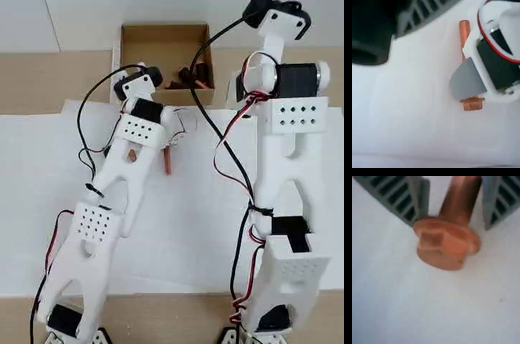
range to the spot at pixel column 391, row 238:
5.0 inches.
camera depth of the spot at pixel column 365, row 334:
5.5 inches.
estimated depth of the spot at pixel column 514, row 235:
5.6 inches.
